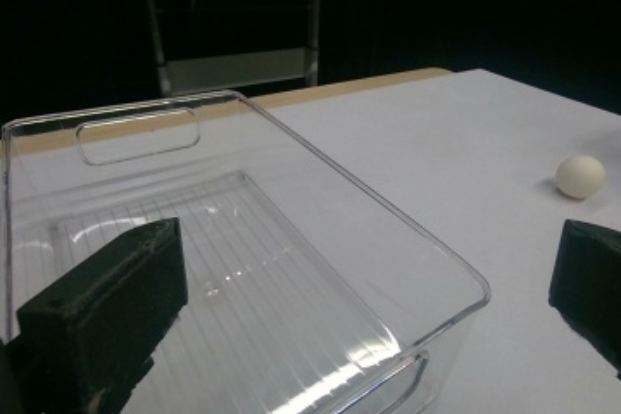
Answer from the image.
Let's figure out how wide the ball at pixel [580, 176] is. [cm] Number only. 4.3
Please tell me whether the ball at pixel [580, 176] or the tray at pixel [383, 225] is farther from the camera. ball
